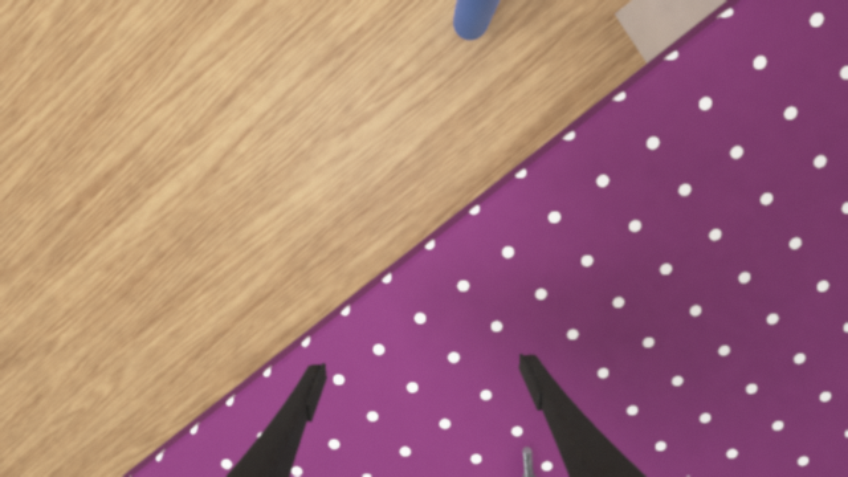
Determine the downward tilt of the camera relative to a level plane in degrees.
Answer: Around 78°.
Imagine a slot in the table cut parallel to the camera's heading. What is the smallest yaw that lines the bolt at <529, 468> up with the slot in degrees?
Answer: Around 10°.
